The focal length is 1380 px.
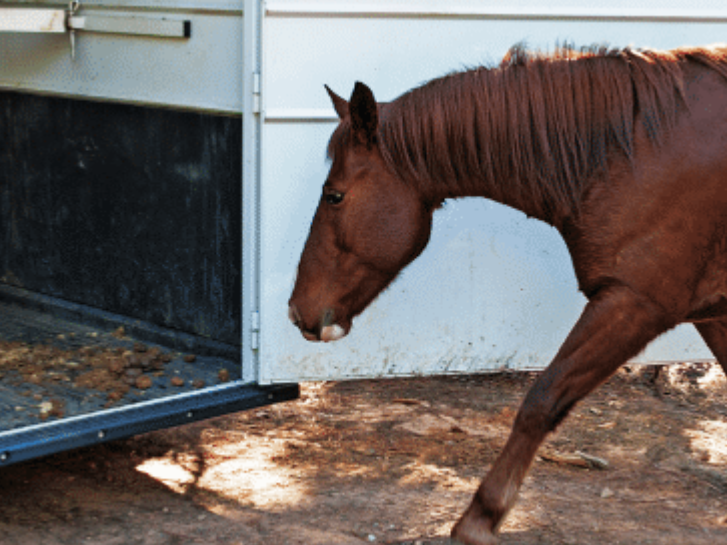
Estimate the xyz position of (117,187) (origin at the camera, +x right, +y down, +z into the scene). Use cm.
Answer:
(-95, -33, 536)

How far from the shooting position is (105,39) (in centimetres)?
531

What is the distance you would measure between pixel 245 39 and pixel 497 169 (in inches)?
39.0

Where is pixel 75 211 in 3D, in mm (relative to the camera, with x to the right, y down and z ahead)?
(-1157, -247, 5606)

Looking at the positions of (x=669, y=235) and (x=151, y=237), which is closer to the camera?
(x=669, y=235)

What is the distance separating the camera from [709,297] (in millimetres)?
4099

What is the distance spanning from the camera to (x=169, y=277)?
17.1 feet

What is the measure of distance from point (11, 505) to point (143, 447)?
788 mm

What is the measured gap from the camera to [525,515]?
469 cm

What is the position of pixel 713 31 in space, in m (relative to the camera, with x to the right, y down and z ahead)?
(1.24, -0.85, 4.78)

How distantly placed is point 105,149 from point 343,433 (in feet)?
5.04

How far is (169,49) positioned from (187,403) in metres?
1.33

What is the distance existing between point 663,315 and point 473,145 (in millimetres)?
764

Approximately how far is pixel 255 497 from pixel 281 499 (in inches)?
3.9

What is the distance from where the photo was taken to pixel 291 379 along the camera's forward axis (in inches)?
184

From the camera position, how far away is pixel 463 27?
4633mm

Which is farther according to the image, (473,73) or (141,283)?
(141,283)

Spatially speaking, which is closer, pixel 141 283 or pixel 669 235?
pixel 669 235

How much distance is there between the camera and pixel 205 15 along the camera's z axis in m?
4.82

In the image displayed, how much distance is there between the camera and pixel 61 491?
4.98 meters

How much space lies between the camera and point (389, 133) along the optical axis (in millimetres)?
4137
